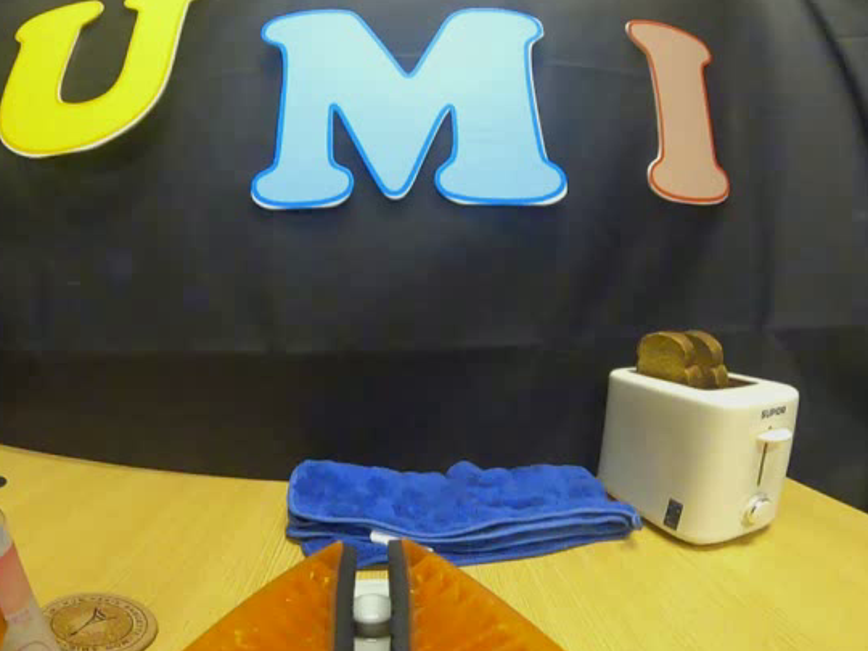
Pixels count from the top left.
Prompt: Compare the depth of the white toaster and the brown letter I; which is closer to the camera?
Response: The white toaster.

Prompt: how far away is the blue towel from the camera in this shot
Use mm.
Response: 448 mm.

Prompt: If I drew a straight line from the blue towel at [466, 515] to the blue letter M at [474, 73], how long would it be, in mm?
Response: 587 mm.

